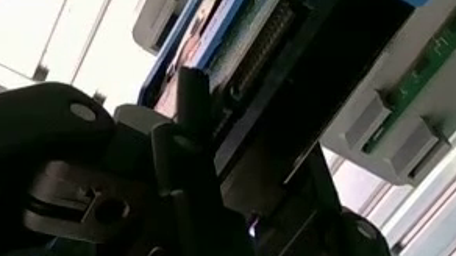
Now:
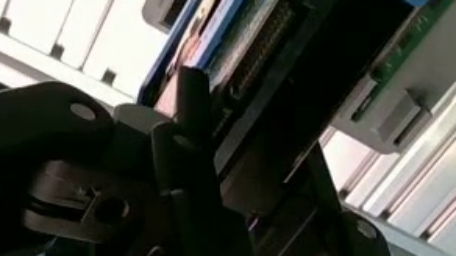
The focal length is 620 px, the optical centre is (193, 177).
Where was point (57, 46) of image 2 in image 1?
[40, 68]
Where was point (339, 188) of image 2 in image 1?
hidden
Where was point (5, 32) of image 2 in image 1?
out of view
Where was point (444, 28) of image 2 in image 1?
out of view
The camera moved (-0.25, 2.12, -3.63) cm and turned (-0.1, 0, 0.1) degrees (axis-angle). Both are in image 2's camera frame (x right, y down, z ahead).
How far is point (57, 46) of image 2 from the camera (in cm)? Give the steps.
Match in image 1: (40, 68)
Lens distortion: small
Corrected for the turn = (40, 68) rotated by (0.1, 0, -0.1) degrees = (40, 67)
Shift in y = 67 - 46 = 21 px
Pixels from centre = 67 - 177 = -110 px
Depth = (focal length * move down - pixels from centre * move ahead) / shift = (620 * 2.12 - (-110) * (-3.63)) / 21 = (1314.4 - 399.3) / 21 = 915.1 / 21 = 43.6 cm
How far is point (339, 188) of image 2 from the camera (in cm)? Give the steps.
Match in image 1: hidden, so can't triangulate
Depth by eye ~ 47.2 cm
